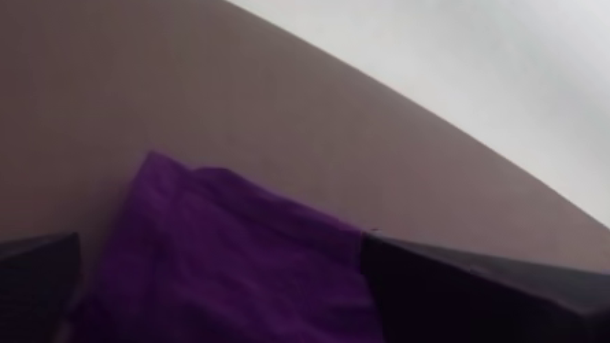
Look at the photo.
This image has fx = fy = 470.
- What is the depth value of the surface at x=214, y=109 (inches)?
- 13.1in
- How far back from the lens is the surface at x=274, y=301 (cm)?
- 25.2cm
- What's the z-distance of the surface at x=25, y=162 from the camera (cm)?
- 23.4cm
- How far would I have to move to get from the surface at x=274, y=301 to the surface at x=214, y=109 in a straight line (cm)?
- 14.9cm
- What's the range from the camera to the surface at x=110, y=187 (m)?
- 0.261m
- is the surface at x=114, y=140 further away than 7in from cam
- yes
